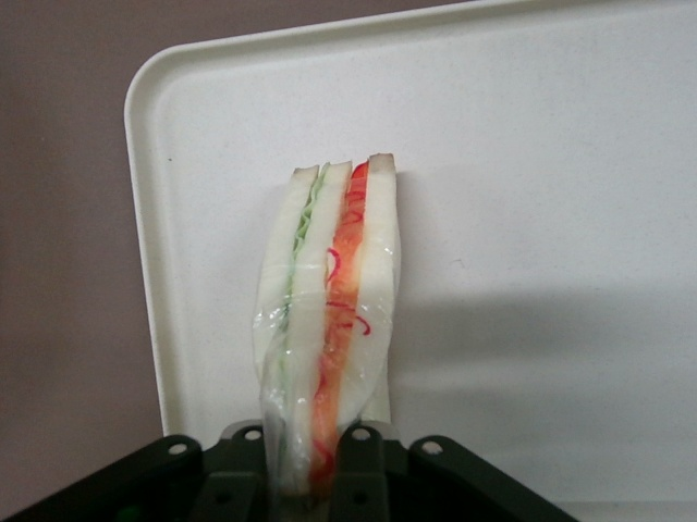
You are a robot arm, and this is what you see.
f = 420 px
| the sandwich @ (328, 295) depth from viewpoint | 14.8 centimeters |
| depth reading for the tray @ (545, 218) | 20.6 centimeters |
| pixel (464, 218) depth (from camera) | 21.1 centimeters |
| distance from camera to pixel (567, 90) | 20.1 centimeters |
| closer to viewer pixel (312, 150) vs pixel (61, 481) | pixel (312, 150) |
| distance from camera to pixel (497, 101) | 20.5 centimeters |
